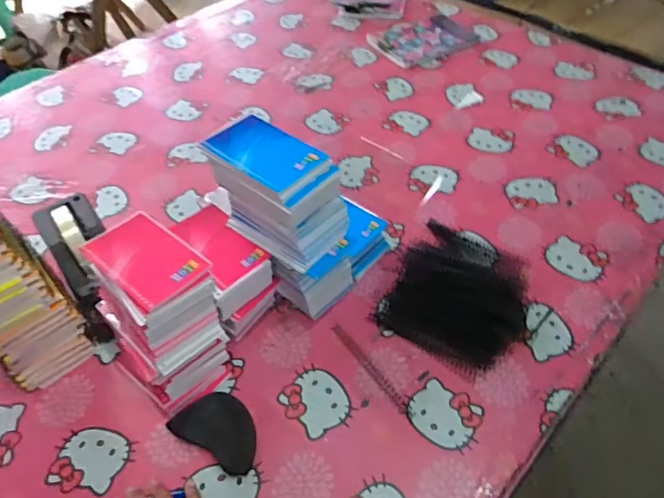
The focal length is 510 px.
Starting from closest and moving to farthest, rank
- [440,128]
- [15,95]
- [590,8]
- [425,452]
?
[425,452]
[440,128]
[15,95]
[590,8]

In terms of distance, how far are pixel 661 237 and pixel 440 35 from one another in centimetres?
67.1

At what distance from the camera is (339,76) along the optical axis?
1079 millimetres

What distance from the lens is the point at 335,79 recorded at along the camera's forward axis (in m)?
1.075

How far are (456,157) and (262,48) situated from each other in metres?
0.560

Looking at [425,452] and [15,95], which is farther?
[15,95]

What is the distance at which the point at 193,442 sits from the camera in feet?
1.883

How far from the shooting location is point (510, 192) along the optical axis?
2.739 ft

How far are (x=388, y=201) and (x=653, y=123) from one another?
0.519 m

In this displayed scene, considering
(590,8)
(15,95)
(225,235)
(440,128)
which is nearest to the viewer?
(225,235)

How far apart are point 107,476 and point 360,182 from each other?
0.560 meters

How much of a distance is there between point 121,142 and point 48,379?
1.609 ft

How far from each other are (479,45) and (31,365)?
3.473 ft

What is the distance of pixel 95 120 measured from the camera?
102.1 cm

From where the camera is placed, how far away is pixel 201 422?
57.6 centimetres

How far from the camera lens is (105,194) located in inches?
34.11

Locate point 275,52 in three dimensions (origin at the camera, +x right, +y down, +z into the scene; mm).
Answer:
(-129, -452, 1164)

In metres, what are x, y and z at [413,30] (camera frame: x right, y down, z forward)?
(0.189, -0.509, 1.182)

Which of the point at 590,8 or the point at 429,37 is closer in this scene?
the point at 429,37

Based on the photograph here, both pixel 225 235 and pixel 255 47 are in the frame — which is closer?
pixel 225 235

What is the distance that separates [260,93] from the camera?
1.055 m

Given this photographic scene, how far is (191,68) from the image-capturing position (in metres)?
1.130

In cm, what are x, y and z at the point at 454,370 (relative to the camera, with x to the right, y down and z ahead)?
(15.2, 15.0, 62.8)
